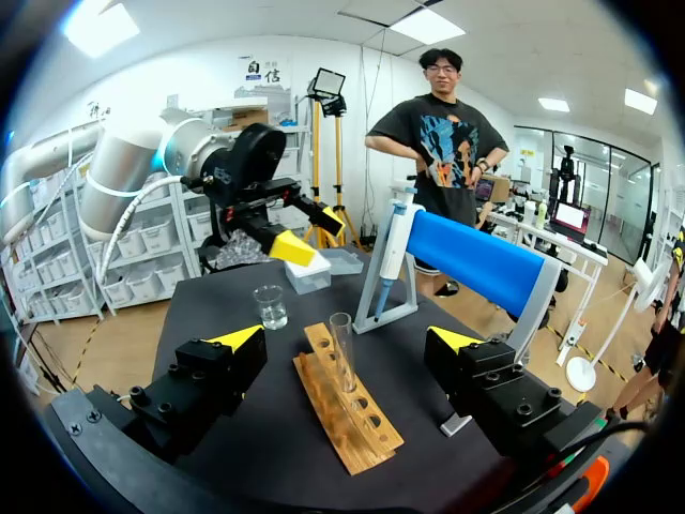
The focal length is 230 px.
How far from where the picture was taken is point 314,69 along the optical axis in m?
1.884

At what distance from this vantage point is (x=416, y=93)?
253.5 cm

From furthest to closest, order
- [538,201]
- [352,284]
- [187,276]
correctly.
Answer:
1. [538,201]
2. [187,276]
3. [352,284]

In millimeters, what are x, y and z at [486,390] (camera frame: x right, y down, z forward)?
(45, 45, 52)

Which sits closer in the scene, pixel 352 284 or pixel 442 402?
pixel 442 402

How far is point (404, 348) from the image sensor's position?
0.409 metres

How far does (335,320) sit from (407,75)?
340.4 centimetres

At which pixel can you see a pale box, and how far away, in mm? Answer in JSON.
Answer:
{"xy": [311, 276], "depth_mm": 590}

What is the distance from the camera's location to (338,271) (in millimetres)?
654

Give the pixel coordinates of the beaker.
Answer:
(270,304)

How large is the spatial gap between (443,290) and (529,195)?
2.782 meters

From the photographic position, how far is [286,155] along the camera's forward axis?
1673mm

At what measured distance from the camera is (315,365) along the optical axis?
31.4cm

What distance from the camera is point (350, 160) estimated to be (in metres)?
2.474

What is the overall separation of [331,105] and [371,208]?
54.64 inches

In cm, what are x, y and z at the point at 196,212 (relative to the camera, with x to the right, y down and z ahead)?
(-124.5, -31.0, 155.1)

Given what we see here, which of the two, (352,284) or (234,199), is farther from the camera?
(352,284)

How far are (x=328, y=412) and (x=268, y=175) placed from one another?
342 mm

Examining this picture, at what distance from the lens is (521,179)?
363.7cm

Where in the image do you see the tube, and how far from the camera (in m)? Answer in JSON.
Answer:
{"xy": [343, 344], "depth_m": 0.211}
